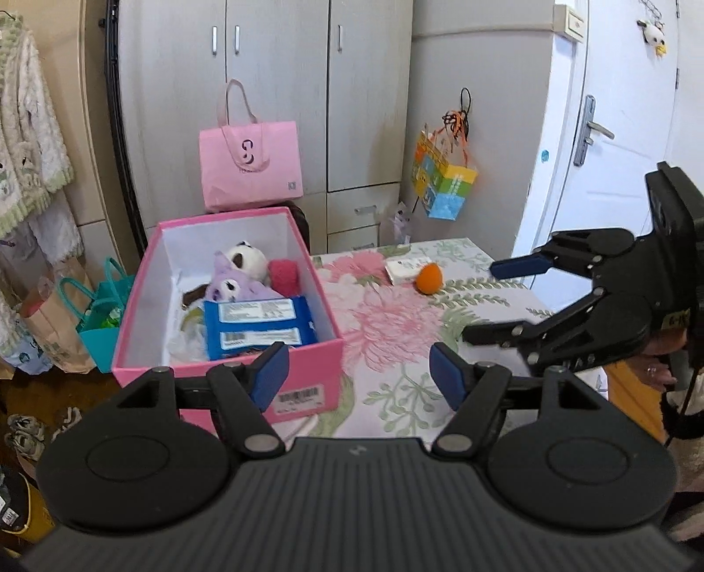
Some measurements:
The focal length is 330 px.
What distance separates the pink bag at pixel (250, 167) from the camera in meters? Answer: 0.940
How far is the purple plush at pixel (235, 286) from me, looking through this camera in meters? Answer: 0.400
How far off is the flowery cloth at pixel (387, 325) from the grey wardrobe at pixel (307, 87) in meters? Answer: 0.913
is the blue packet at pixel (259, 328) behind the grey wardrobe at pixel (307, 87) depth-wise
Write 1 for yes and 0 for no. Answer: 0
How far away from the viewer does the surface at (214, 333) sit in meters? Answer: 0.343
The small white pack at pixel (402, 269) or the flowery cloth at pixel (387, 325), farther from camera? Answer: small white pack
Work out how far the surface at (133, 61) is from the camera's viewpoint. Report lengths in meters. Answer: 0.670
Compare the depth of the panda toy at pixel (247, 261) and the surface at (379, 269). Which is farther? Answer: surface at (379, 269)
